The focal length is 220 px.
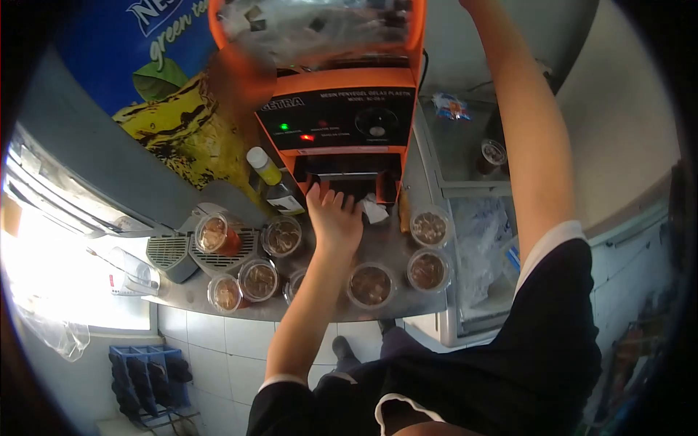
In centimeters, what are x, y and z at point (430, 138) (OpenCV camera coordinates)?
(27.4, -26.2, 67.4)

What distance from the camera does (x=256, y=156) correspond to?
320mm

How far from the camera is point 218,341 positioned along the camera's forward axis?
1.22 metres

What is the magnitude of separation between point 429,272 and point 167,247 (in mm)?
714

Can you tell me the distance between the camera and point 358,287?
1.342 ft

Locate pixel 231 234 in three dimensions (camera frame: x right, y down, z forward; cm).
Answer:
(-24.8, 3.7, 43.2)

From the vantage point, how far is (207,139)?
246 millimetres

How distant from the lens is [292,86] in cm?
23.0

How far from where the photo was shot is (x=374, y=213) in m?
0.54

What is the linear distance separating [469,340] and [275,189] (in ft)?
1.96

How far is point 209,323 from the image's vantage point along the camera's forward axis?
1.25 m

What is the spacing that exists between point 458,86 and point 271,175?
0.80 meters

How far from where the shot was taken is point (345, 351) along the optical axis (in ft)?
3.66

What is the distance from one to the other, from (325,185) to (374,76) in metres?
0.35

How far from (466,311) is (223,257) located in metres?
0.66

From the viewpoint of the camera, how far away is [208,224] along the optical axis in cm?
42.3

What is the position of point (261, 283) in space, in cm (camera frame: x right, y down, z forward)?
(-18.5, 14.2, 44.2)
